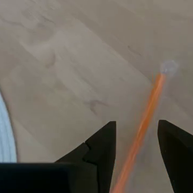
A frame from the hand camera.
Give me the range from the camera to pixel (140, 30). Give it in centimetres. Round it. Close to 13 cm.
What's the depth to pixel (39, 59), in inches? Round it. 6 in, roughly.
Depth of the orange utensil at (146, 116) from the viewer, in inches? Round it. Around 5 in.
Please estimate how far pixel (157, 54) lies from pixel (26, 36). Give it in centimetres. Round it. The distance is about 11 cm.
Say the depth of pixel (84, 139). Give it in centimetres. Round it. Looks like 14 cm.
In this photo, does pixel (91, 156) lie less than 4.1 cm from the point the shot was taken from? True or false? false
